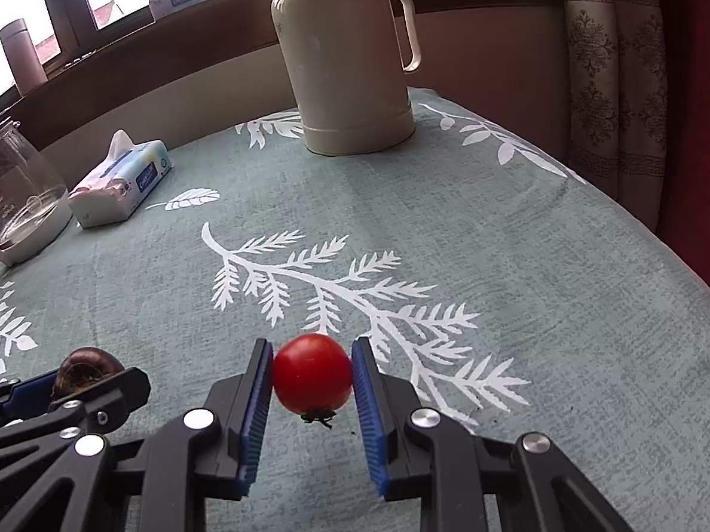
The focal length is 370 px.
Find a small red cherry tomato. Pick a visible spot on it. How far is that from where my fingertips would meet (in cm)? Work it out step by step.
Where the fingertips would meet: pixel (315, 356), depth ≈ 12.9 cm
Small red cherry tomato: pixel (313, 373), depth ≈ 10.9 cm
Ahead = object depth - fingertip depth = 10.9 - 12.9 = -2.0 cm
Right of the fingertips ≈ -0.1 cm
Down from the fingertips ≈ 0.0 cm
Straight-line distance = sqrt(ahead^2 + right^2 + down^2) = sqrt((-2.0)^2 + (-0.1)^2 + 0.0^2) = 2.0 cm
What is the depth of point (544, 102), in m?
0.667
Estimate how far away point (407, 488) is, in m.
0.064
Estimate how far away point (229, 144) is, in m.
0.470
